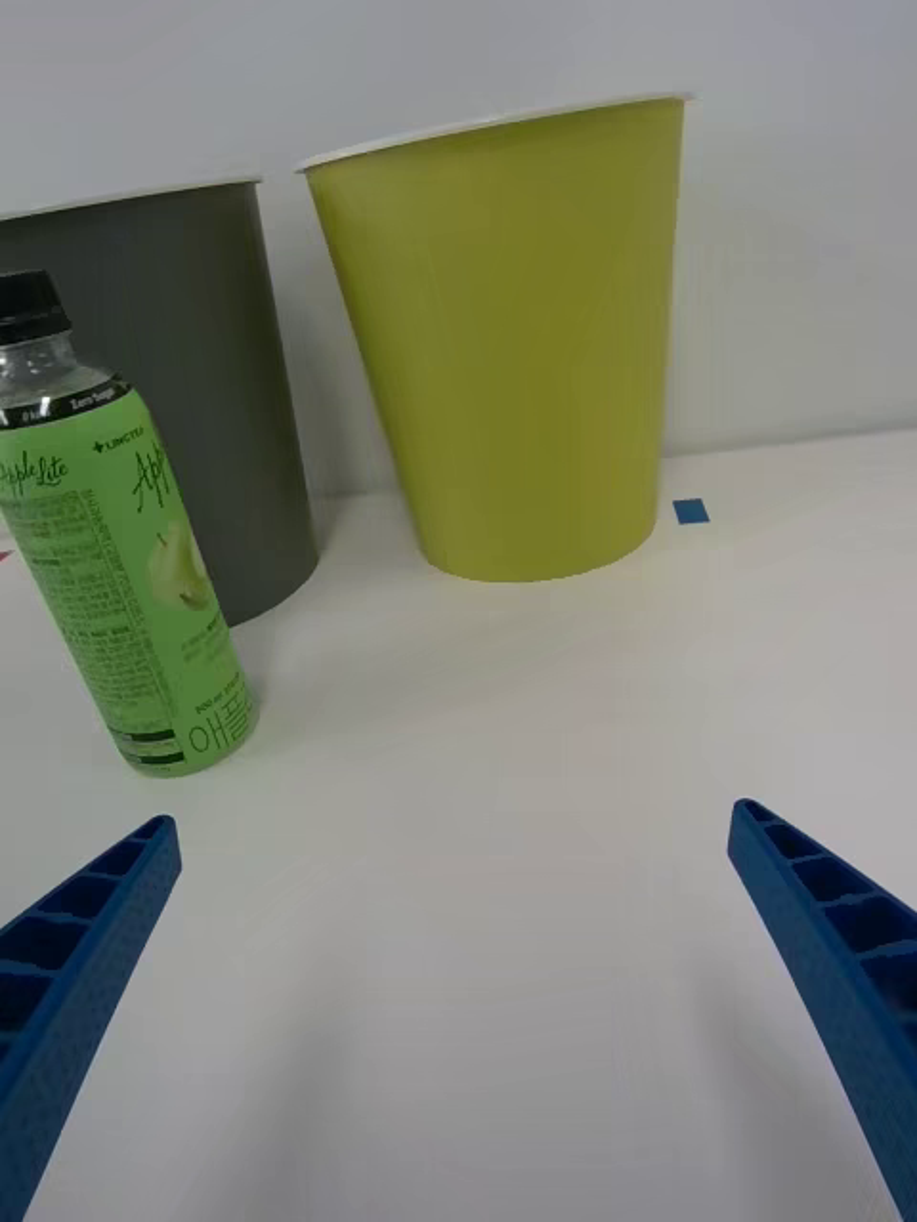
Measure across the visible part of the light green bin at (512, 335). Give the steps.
Real size ≈ 22.8 cm
Opposite edges: (490, 123), (564, 575)
Apparent size = √((564 − 490)² + (575 − 123)²) = 458 px
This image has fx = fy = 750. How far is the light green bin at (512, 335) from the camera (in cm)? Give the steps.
Distance from the camera = focal length × real size / apparent size = 750 × 22.8 / 458 = 37.3 cm
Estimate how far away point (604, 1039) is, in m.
0.21
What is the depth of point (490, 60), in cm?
44.8
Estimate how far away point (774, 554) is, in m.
0.42
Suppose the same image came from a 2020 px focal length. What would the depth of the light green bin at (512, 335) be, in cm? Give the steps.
Distance from the camera = focal length × real size / apparent size = 2020 × 22.8 / 458 = 100.6 cm
